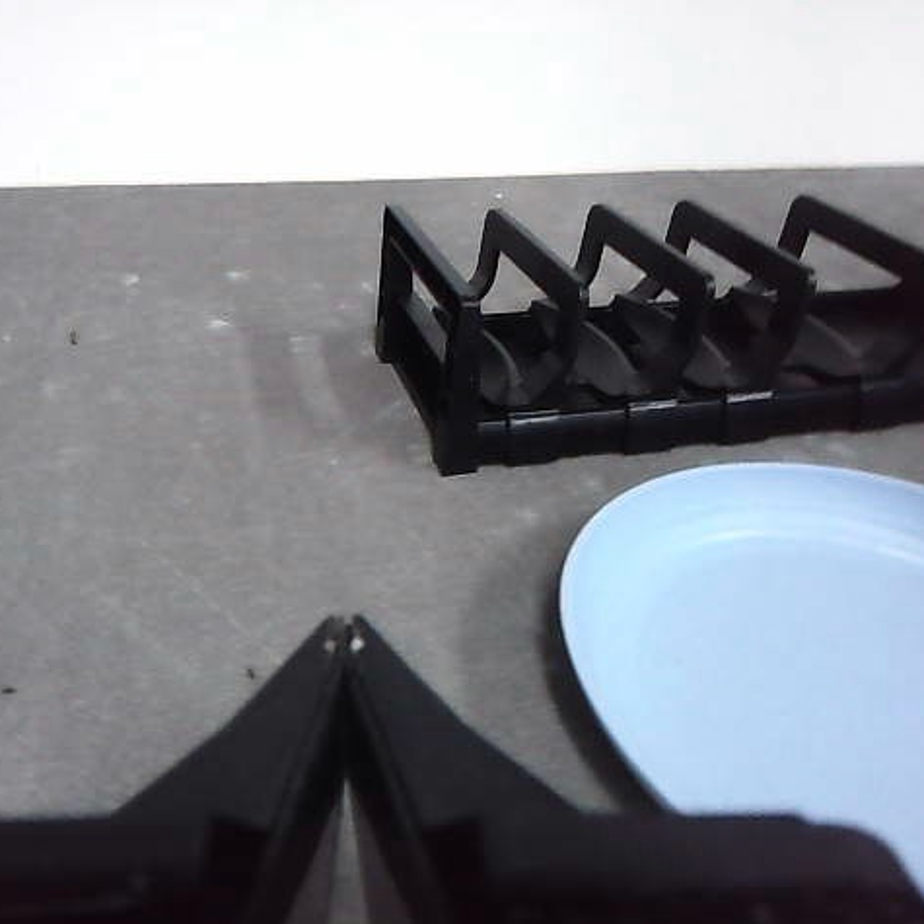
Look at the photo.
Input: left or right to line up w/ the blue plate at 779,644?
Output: Right.
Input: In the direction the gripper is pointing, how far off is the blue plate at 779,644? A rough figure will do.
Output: Around 13 cm.
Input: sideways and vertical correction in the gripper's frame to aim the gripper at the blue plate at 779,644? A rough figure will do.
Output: 14 cm to the right / 8 cm down.
